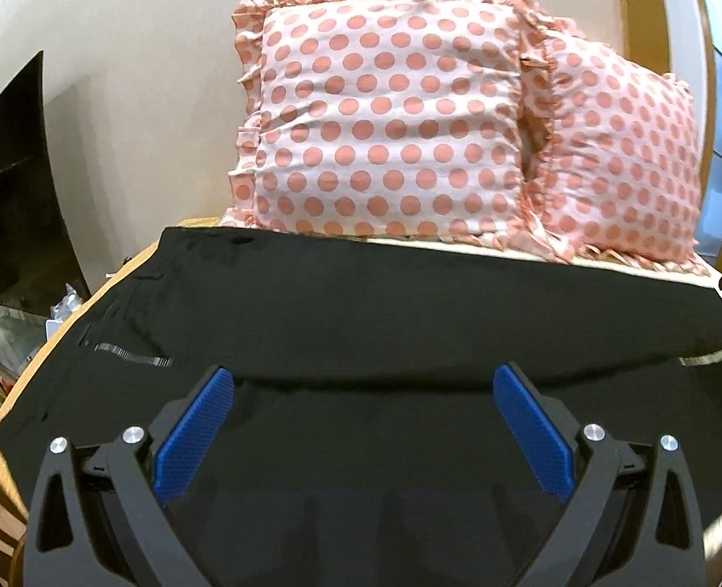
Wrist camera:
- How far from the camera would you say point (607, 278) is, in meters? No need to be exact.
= 0.30
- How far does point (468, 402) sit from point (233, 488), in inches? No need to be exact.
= 7
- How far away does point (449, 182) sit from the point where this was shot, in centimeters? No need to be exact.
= 39
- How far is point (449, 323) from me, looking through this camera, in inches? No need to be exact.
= 10
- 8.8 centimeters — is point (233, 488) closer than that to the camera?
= nope
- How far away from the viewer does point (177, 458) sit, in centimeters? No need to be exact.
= 7
